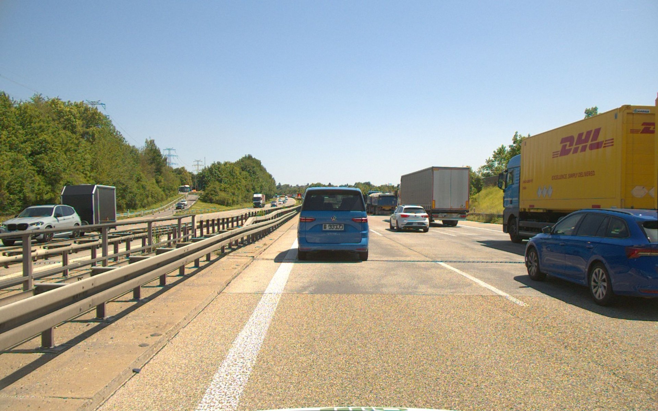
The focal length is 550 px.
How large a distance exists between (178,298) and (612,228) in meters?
6.66

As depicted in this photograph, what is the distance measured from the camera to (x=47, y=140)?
6089 cm

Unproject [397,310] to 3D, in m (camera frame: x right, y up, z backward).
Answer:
(0.89, -1.45, -7.81)

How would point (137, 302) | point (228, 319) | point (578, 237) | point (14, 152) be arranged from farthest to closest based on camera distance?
point (14, 152)
point (578, 237)
point (137, 302)
point (228, 319)

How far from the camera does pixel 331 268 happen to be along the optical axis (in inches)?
486

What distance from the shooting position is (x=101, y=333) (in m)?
5.84

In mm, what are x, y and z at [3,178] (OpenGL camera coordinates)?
(-28961, 1936, -48499)

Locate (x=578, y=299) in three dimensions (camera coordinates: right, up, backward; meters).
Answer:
(3.94, -1.49, -8.92)

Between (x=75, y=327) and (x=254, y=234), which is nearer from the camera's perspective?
(x=75, y=327)

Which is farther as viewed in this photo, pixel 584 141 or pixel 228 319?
pixel 584 141

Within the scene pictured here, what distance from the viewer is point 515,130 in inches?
1935

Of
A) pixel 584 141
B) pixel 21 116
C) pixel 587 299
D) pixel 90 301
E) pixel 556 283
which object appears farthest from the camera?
pixel 21 116

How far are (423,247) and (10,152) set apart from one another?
51033 mm

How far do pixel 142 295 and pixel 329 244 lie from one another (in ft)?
20.7

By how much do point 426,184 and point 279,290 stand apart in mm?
31495

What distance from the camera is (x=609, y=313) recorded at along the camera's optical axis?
7.85 metres

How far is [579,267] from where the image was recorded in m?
9.39

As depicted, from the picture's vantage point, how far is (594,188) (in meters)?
16.1

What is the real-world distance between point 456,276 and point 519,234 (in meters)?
12.2

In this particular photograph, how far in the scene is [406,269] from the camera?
41.0 ft

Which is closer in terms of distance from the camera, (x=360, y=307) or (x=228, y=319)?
(x=228, y=319)

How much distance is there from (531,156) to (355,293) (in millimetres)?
14153

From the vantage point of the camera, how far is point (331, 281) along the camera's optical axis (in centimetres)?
1053
